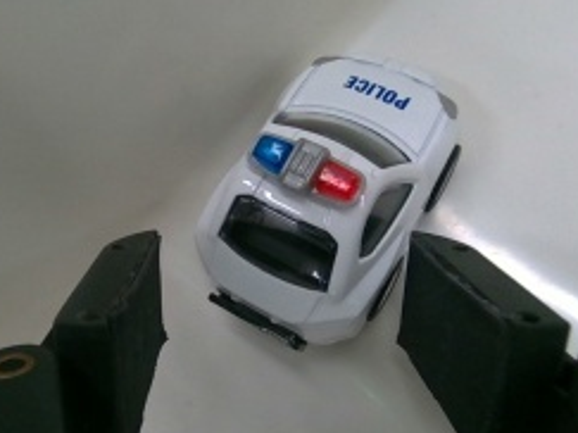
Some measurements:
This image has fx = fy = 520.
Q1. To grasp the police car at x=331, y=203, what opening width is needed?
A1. 3.4 cm

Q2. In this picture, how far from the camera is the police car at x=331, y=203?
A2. 9.3 cm

